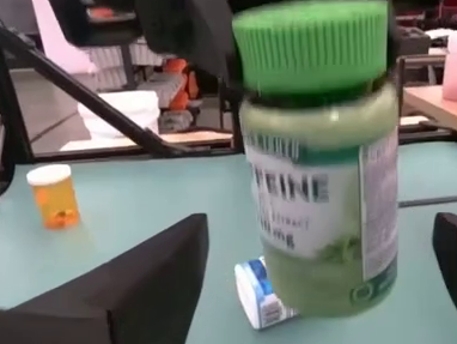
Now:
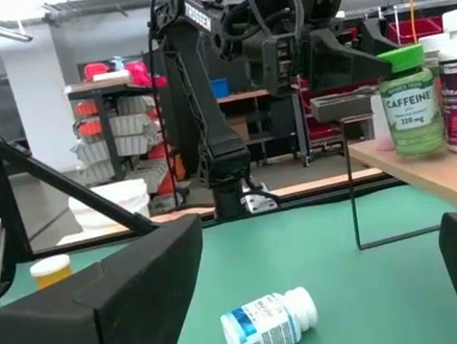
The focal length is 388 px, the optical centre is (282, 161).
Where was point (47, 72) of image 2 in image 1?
out of view
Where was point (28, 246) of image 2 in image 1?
[28, 147]
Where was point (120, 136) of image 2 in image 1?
[135, 43]
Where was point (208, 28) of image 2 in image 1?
out of view
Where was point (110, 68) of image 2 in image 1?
out of view
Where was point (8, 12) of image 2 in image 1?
out of view
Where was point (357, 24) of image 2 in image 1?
out of view
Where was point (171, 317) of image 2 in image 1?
on the gripper
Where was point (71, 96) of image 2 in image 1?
out of view
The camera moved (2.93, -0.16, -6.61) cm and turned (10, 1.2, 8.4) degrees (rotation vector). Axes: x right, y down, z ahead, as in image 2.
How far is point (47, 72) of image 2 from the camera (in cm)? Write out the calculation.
In image 1: out of view, so can't triangulate
Depth by eye ≈ 472.1 cm
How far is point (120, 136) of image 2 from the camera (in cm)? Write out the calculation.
In image 1: (135, 43)
Lens distortion: small
Without the rotation = (135, 43) rotated by (-10, -1.2, -8.4) degrees = (120, 135)
Disparity in y = 135 − 136 = -1 px, too small to triangulate
Depth by eye ≈ 263.6 cm
